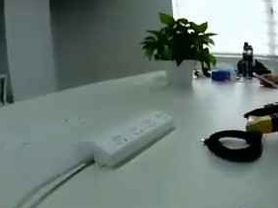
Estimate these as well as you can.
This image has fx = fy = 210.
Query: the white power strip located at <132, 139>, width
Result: Approx. 2.1 in
